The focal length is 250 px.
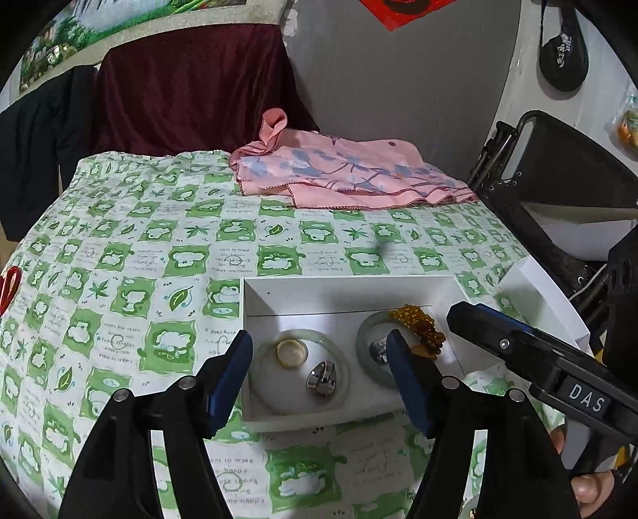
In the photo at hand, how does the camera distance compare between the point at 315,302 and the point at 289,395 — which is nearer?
the point at 289,395

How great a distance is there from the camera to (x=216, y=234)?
0.813 ft

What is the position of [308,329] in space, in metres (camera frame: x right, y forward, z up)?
(-0.009, 0.186, -0.045)

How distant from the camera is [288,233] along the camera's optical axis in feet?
0.896

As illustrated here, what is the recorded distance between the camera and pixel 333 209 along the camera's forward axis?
32.6 cm

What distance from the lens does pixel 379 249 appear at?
284 millimetres

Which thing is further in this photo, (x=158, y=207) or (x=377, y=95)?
(x=377, y=95)

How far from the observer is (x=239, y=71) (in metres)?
0.324

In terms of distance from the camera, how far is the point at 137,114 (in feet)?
1.058

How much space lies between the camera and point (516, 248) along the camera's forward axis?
38.5 cm

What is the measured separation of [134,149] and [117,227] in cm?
29.0

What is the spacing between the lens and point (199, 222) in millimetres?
260

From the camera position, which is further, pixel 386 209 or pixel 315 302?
pixel 386 209

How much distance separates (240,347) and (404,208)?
0.361 meters

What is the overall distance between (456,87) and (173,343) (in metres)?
0.932

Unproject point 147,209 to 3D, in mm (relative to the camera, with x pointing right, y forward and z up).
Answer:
(-230, 261, 83)

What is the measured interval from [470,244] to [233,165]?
411 millimetres

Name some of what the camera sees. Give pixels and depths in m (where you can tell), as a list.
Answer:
- pink floral scarf [343,176]
- white box [343,290]: 0.185 m
- silver ring [322,378]
- dark folding chair [558,192]
- cream ring [292,351]
